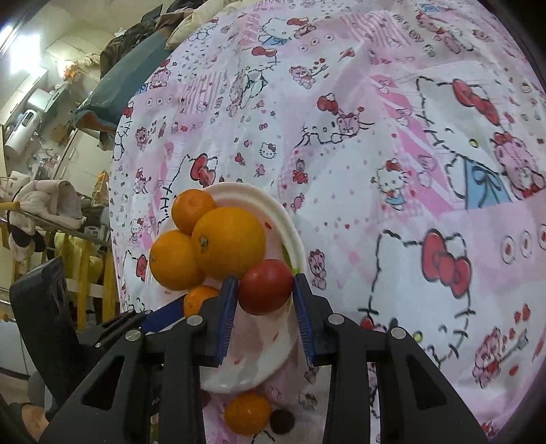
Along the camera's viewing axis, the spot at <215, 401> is sixteen centimetres out.
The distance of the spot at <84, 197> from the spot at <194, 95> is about two hundred nineteen centimetres.
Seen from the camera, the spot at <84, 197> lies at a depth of one hundred sixty centimetres.
